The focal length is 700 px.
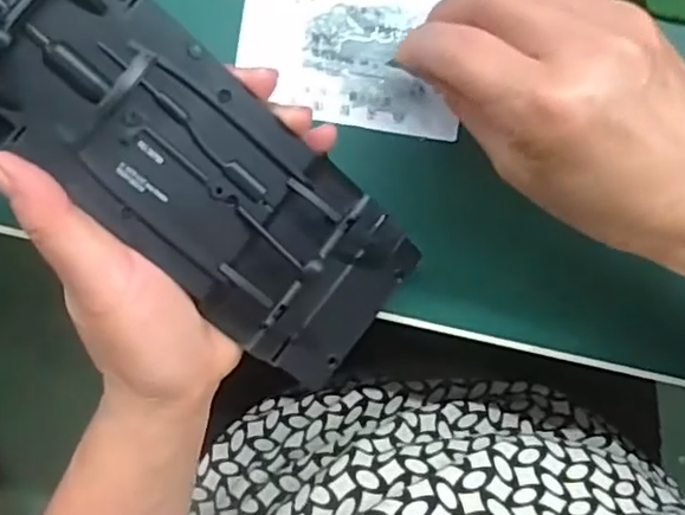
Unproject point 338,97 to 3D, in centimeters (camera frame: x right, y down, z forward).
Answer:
(-0.2, -6.9, 30.1)

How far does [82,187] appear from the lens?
0.223 metres

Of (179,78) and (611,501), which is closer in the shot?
(179,78)

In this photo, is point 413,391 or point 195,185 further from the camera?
point 413,391

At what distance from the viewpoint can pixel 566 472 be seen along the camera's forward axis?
33.5 centimetres

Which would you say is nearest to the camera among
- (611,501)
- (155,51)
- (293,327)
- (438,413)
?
(155,51)

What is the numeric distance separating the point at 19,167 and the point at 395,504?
7.67 inches

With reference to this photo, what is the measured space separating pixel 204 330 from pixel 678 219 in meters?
0.168

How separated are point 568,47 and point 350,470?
208 millimetres

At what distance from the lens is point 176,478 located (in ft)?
0.939

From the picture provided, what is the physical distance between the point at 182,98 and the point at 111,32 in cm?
3.1

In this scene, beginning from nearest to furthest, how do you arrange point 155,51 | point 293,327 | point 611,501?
point 155,51 → point 293,327 → point 611,501

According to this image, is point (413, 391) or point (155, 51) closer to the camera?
point (155, 51)

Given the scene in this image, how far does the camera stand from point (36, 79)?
0.211 meters

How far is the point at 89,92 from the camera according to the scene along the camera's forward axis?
21.6 centimetres

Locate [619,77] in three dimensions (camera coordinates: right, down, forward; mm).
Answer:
(84, -55, 218)

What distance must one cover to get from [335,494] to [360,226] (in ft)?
0.420

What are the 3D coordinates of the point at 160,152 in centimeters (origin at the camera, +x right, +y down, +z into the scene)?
(-6.2, -3.6, 23.3)

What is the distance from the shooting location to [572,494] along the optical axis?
32.5 cm

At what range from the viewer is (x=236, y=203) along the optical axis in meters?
0.248

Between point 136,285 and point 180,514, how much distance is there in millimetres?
123

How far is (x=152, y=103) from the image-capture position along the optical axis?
8.97 inches

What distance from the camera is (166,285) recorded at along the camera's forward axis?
24.2 centimetres
